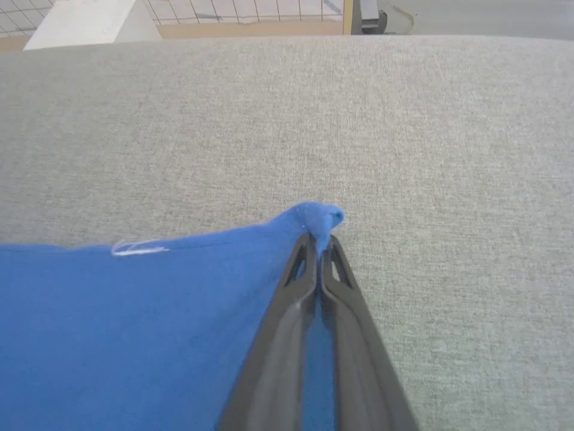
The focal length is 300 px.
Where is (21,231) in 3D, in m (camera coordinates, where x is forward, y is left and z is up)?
(0.165, 0.145, -0.009)

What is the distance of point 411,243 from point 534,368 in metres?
0.071

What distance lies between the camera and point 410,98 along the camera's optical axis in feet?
0.603

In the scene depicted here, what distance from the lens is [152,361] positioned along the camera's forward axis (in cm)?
12.2

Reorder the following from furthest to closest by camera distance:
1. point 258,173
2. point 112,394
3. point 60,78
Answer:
point 60,78
point 258,173
point 112,394

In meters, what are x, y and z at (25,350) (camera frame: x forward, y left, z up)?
(0.130, 0.114, -0.059)

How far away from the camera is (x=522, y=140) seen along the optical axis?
0.162m

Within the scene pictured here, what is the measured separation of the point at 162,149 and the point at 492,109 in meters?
0.206

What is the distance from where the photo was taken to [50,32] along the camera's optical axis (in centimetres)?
64.4

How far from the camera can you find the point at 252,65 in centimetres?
21.4

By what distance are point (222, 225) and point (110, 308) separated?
6.1 cm

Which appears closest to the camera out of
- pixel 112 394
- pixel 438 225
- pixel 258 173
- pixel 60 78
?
pixel 112 394

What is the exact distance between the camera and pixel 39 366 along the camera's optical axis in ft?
0.417

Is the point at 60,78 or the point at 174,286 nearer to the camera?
the point at 174,286

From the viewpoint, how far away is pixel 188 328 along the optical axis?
0.126 metres

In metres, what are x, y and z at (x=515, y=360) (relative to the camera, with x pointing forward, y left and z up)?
(0.115, -0.096, -0.061)

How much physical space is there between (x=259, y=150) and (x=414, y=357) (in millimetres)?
132

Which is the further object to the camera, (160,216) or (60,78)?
(60,78)

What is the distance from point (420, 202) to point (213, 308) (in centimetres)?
11.3

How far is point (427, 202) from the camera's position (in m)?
0.149

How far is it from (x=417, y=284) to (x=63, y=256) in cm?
17.1

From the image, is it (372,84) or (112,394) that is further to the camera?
(372,84)

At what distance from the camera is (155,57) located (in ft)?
0.753
